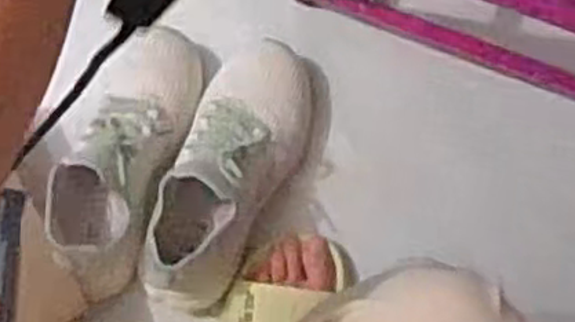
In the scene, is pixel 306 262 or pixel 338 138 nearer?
pixel 306 262

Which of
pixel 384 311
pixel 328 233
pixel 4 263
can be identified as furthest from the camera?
pixel 328 233

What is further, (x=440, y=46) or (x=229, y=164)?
(x=440, y=46)

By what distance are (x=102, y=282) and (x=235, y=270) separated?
0.125 meters

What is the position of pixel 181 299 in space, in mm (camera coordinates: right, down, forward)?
(-99, 129, 876)

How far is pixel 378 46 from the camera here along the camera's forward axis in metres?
0.961

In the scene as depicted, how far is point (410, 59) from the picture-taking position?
969 mm

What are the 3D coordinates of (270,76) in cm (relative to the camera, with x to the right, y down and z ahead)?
(-1.5, -7.7, 87.0)

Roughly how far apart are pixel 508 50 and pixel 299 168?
0.739ft

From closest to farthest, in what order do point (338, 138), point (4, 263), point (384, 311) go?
point (384, 311)
point (4, 263)
point (338, 138)

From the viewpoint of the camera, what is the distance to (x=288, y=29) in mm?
958

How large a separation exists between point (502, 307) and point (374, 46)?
0.551 metres

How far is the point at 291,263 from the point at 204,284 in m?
0.083

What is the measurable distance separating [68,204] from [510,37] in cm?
43.8

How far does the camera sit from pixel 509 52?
0.910 m

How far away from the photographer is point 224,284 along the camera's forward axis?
0.876 metres

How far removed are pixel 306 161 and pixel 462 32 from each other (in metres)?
0.193

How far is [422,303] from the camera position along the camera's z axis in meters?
0.440

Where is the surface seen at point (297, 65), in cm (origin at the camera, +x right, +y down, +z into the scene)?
(0.9, -8.8, 87.9)

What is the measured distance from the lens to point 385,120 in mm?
987

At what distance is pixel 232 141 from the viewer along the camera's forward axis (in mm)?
831

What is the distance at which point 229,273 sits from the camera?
87.5 centimetres

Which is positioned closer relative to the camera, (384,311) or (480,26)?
(384,311)
